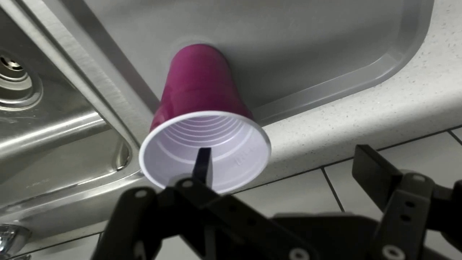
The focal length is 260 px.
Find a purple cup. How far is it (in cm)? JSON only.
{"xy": [203, 116], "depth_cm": 15.7}
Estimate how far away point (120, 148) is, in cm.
38.1
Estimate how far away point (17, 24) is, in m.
0.223
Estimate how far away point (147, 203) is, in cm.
10.1
